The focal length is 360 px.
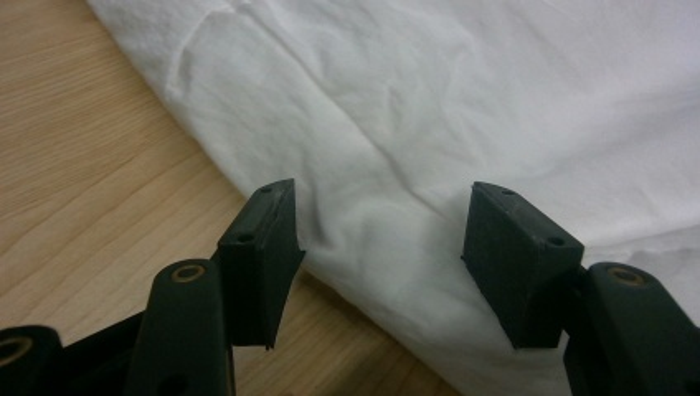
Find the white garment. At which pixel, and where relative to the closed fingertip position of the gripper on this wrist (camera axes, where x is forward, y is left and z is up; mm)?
(428, 124), offset (32, -22, 37)

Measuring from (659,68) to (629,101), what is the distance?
30mm

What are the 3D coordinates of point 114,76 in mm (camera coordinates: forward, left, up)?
(154, 102, 53)

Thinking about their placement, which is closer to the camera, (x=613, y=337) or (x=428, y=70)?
(x=613, y=337)

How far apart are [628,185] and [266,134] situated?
0.142 meters

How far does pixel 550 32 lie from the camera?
178 millimetres

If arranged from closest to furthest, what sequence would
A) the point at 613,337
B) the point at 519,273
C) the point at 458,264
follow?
the point at 613,337 → the point at 519,273 → the point at 458,264

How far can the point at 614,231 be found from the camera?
4.62 inches

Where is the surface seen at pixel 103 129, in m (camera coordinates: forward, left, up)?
(0.140, 0.097, 0.027)

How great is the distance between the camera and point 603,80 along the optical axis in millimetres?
170

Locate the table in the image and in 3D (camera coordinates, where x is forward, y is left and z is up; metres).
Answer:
(75, 165), at (0.131, 0.102, 0.012)

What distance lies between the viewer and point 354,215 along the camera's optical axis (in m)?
0.116

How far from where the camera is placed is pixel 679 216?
122mm

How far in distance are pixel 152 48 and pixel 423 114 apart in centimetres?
12.1

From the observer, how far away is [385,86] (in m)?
0.154

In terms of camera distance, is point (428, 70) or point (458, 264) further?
point (428, 70)

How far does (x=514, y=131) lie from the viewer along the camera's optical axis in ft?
0.498

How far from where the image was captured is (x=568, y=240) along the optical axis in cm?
7.2

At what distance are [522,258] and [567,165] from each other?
0.277 feet
